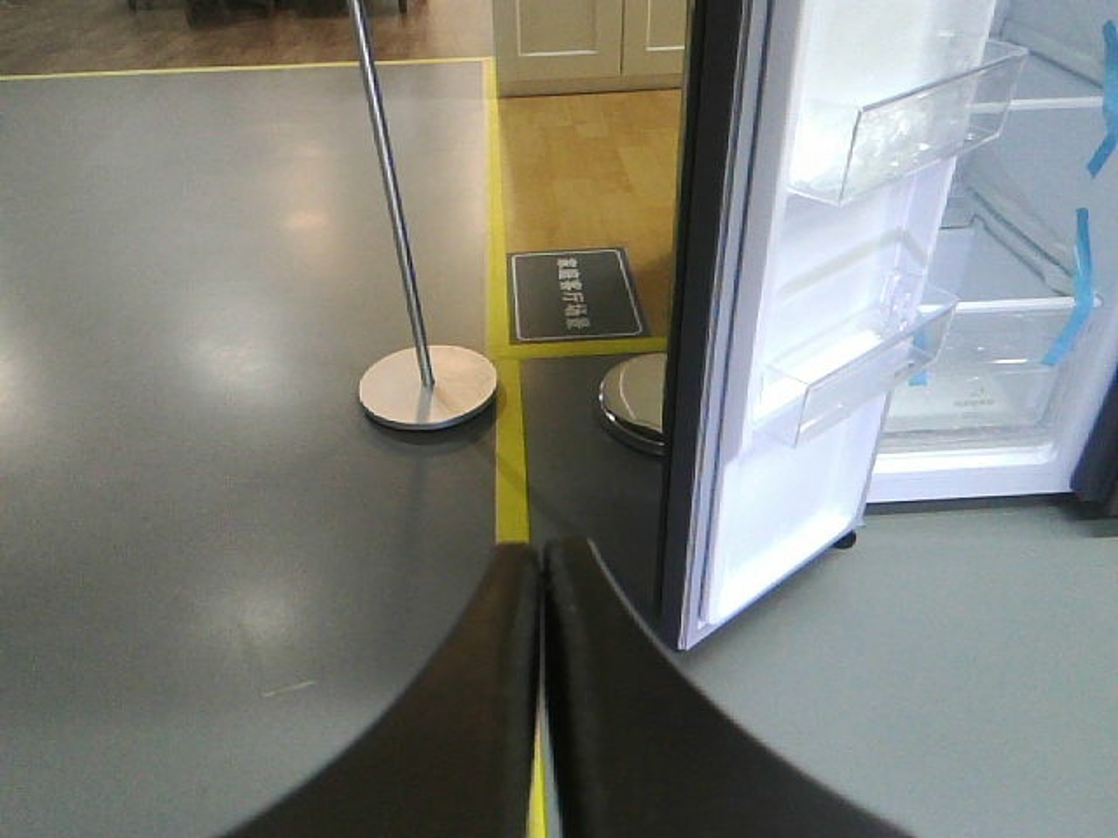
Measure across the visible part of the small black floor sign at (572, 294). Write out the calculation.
Actual size ≈ 28.5 cm
Edges: (512, 298), (632, 291)
Apparent size = √((632 - 512)² + (298 - 291)²) = 120 px
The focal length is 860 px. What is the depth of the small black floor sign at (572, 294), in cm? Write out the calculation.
Depth = focal length × actual size / apparent size = 860 × 28.5 / 120 = 204.2 cm
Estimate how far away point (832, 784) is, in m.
1.017
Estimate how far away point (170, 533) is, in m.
1.426
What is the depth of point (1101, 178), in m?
1.215
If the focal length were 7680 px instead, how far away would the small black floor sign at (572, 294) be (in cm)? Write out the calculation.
Depth = focal length × actual size / apparent size = 7680 × 28.5 / 120 = 1824.0 cm
